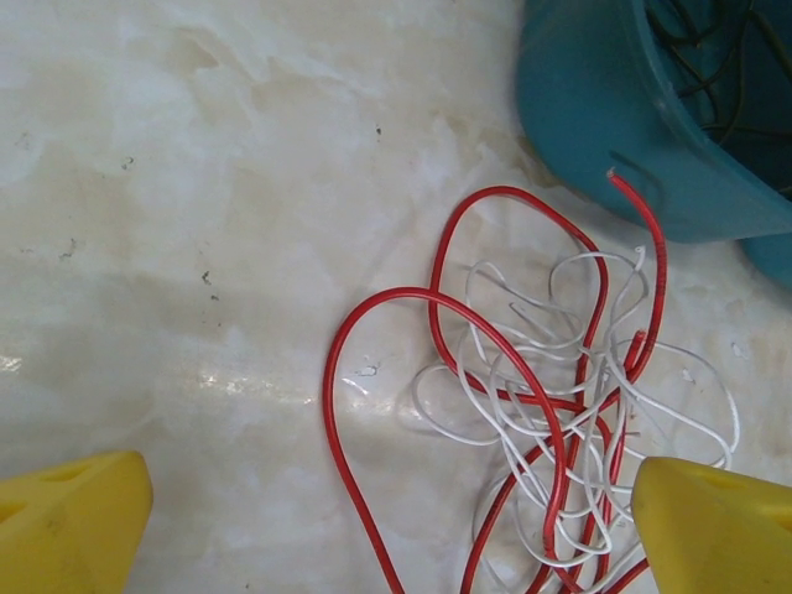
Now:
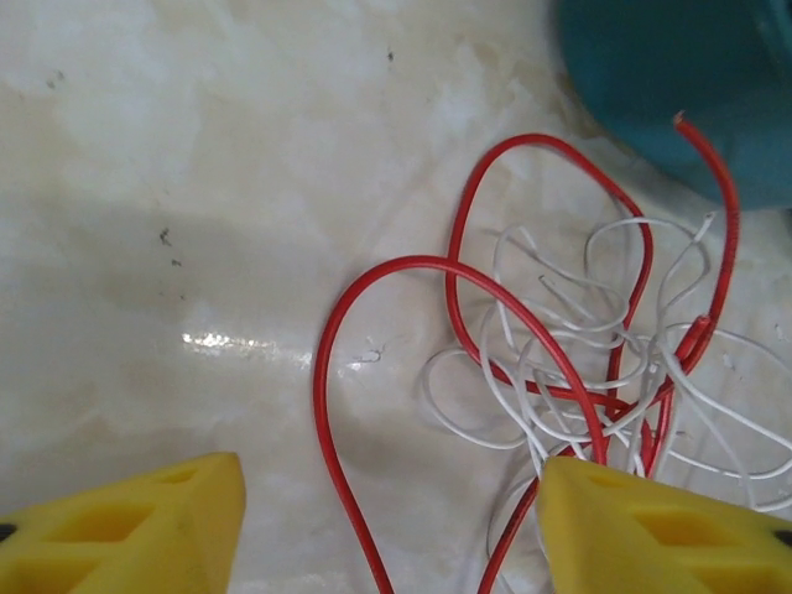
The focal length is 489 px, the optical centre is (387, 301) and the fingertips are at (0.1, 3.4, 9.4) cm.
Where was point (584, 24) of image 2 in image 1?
[535, 98]
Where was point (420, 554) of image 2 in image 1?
[415, 539]
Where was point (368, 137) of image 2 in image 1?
[362, 195]
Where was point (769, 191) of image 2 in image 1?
[707, 227]
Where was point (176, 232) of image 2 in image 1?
[214, 273]
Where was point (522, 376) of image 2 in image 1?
[494, 385]
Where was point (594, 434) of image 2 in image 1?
[553, 430]
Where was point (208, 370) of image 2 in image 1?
[239, 382]
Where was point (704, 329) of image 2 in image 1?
[645, 342]
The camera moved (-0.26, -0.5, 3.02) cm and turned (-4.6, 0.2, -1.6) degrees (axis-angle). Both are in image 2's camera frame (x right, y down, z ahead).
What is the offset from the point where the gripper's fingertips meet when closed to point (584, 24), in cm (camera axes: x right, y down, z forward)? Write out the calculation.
Match in image 1: (535, 98)
Lens distortion: small
Corrected for the turn = (535, 98) rotated by (4.6, -0.2, 1.6) degrees = (545, 55)
Shift in x = 545 - 584 = -39 px
Pixels from centre = 545 - 387 = 158 px
Depth = (focal length * move right - pixels from centre * move ahead) / shift = (489 * (-0.26) - 158 * 3.02) / (-39) = (-127.14 - 477.16) / (-39) = -604.3 / (-39) = 15.5 cm
Right of the camera = (x - centre x) * depth / focal length = (584 - 387) * 15.5 / 489 = 6.2 cm
Down from the camera = (y - centre y) * depth / focal length = (24 - 301) * 15.5 / 489 = -8.8 cm
From the fingertips = (right, down, depth) - fingertips = (6.2, -8.8, 15.5) - (0.1, 3.4, 9.4) = (6.1, -12.2, 6.1) cm
Between the fingers? no
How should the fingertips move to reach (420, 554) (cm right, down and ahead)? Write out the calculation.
Match in image 1: (415, 539)
Lens distortion: small
Corrected for the turn = (415, 539) rotated by (4.6, -0.2, 1.6) degrees = (406, 493)
Shift in y = 493 - 554 = -61 px
Pixels from centre = 493 - 301 = 192 px
Depth = (focal length * move down - pixels from centre * move ahead) / shift = (489 * (-0.5) - 192 * 3.02) / (-61) = (-244.5 - 579.84) / (-61) = -824.34 / (-61) = 13.5 cm
Right of the camera = (x - centre x) * depth / focal length = (420 - 387) * 13.5 / 489 = 0.9 cm
Down from the camera = (y - centre y) * depth / focal length = (554 - 301) * 13.5 / 489 = 7.0 cm
From the fingertips = (right, down, depth) - fingertips = (0.9, 7.0, 13.5) - (0.1, 3.4, 9.4) = (0.8, 3.6, 4.1) cm
Between the fingers? no
